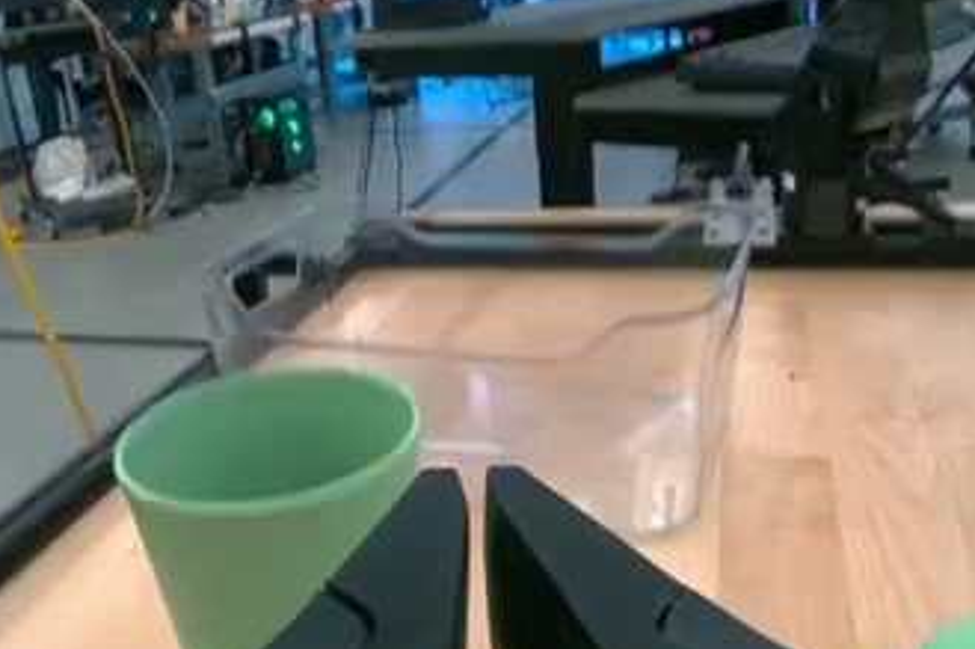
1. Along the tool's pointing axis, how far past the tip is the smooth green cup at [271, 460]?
~18.6 centimeters
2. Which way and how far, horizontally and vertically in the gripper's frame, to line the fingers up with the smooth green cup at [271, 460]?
Left by 4.5 centimeters, down by 9.2 centimeters
